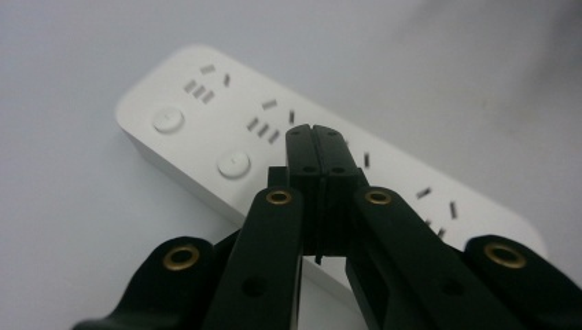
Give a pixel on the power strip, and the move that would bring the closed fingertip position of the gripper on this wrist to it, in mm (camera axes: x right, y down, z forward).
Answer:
(199,109), offset (-51, -24, 44)

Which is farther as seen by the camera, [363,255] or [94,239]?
[94,239]

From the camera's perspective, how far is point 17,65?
0.207m

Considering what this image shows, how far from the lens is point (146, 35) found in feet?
0.725

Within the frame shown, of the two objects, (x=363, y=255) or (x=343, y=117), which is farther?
(x=343, y=117)

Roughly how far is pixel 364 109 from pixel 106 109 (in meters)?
0.165

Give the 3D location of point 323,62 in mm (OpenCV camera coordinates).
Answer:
(22, -72, 208)

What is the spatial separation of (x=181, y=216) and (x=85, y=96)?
0.365 feet

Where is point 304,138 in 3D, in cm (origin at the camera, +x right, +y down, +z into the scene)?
(0.4, -0.9, 10.4)

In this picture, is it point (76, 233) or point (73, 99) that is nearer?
point (76, 233)

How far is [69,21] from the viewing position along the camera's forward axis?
0.746ft

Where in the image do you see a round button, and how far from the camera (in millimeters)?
[234,165], 136 millimeters

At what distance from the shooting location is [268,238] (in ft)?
0.208

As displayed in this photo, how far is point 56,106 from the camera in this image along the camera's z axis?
0.190 metres

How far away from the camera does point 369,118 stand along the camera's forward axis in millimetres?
187

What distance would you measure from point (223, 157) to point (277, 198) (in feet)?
0.218

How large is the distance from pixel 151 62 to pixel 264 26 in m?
0.086

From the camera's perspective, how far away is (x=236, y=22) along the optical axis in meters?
0.227

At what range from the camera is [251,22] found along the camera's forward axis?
0.227 m
